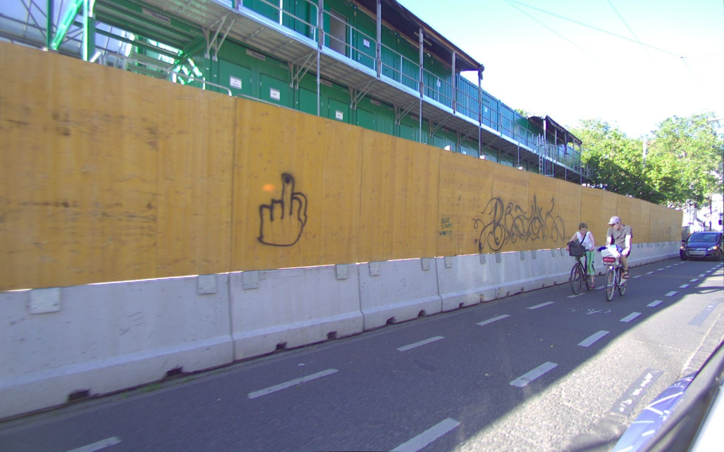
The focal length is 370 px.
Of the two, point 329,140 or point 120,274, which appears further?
point 329,140

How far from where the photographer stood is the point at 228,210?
14.6 ft

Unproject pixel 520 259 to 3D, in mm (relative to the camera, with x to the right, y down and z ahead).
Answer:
(4066, 902, 9345)

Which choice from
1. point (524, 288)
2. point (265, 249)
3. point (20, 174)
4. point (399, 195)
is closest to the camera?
point (20, 174)

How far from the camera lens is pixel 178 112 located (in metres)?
4.03

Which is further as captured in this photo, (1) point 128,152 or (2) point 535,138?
(2) point 535,138

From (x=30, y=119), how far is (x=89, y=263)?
1309 mm

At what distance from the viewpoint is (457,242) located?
24.6 feet

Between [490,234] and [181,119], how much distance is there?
6.61m

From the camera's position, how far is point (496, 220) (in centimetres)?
848

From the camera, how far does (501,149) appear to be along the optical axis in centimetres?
2142

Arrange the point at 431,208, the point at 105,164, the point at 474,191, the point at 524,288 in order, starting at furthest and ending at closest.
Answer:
1. the point at 524,288
2. the point at 474,191
3. the point at 431,208
4. the point at 105,164

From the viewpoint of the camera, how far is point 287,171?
4889mm

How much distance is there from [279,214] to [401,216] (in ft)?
7.67

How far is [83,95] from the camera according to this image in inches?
137

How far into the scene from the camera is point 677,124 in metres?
63.8

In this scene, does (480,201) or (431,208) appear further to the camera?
(480,201)

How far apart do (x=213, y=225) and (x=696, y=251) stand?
2583 centimetres

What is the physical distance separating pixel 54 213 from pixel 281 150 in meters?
2.42

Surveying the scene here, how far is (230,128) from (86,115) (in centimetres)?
138

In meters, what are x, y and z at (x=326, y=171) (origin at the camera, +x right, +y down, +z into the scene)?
(-0.44, -0.69, 5.31)

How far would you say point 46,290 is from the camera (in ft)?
10.8

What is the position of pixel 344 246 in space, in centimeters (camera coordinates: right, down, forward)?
(-19, 35, 555)
